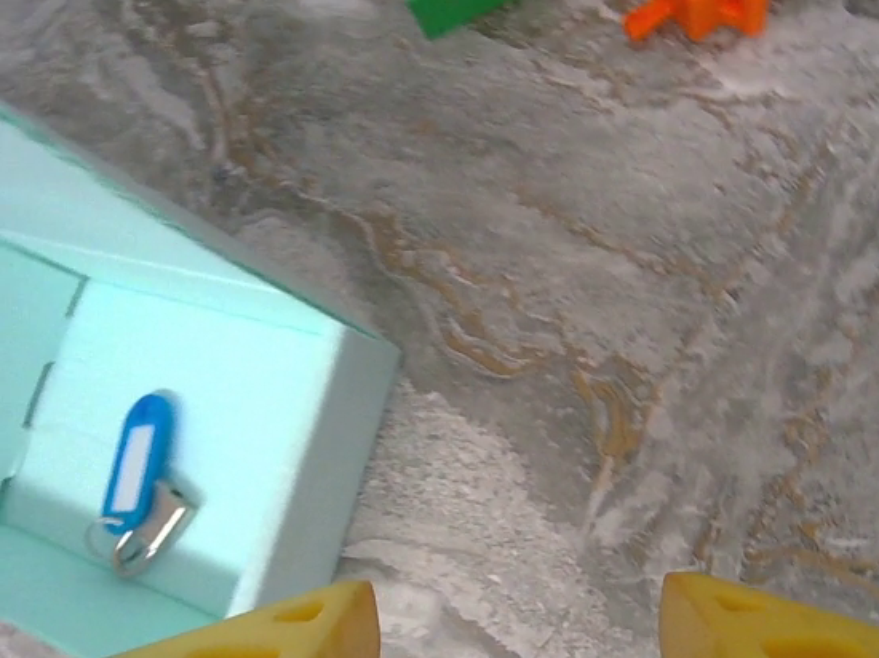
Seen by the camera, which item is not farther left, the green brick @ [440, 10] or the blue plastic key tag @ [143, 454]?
The green brick.
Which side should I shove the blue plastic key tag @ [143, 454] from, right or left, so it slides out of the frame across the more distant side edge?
Left.
